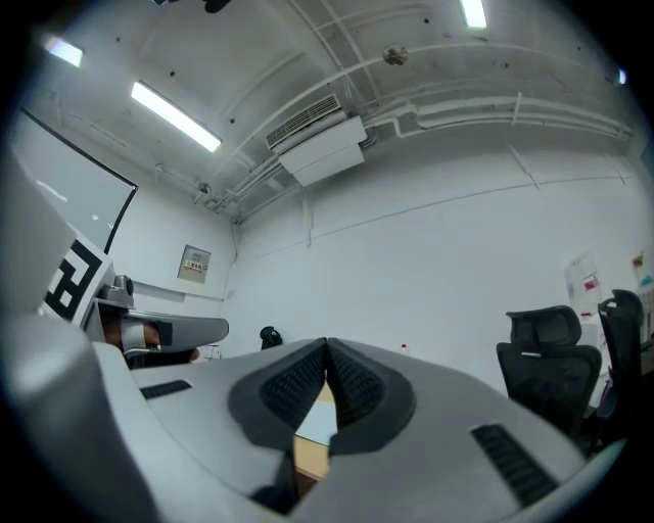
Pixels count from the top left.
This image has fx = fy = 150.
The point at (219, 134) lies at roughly 4.3 ft from the camera.
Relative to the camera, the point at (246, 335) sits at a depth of 6.2 ft.
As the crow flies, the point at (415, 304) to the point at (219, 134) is 9.0 ft.
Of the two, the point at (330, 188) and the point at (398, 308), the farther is the point at (330, 188).
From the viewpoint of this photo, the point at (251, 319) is 6.3 ft away.
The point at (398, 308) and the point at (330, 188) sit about 5.6 ft from each other.
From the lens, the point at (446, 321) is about 3.1 ft away.
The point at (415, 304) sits 3.6 ft from the camera.
